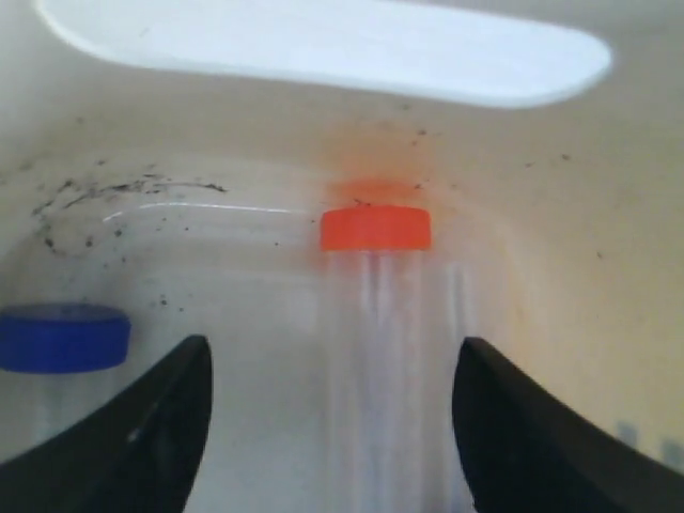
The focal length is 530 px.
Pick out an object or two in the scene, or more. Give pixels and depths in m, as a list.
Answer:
- blue-capped tube (64,338): 0.131 m
- orange-red cap (376,229): 0.144 m

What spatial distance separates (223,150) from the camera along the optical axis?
126 millimetres

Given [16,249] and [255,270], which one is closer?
[16,249]

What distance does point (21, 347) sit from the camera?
129 mm

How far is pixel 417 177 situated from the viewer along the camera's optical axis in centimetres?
13.9

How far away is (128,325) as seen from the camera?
0.482 ft

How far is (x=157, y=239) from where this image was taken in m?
0.16

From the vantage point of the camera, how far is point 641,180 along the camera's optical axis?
96 millimetres

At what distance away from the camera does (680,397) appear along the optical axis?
10.8 cm

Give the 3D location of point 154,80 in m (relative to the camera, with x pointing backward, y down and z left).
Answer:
(-0.085, -0.025, 0.030)

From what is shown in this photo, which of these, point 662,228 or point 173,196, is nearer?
point 662,228

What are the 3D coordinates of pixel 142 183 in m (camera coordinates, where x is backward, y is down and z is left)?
(-0.151, -0.015, 0.056)

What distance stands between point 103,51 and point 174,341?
10.4 centimetres

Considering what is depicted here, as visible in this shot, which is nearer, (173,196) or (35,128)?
(35,128)

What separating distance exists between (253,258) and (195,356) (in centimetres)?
6.4

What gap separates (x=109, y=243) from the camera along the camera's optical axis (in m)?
0.16

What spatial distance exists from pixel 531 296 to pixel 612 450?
9.1cm

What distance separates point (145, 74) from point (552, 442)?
8.2 centimetres
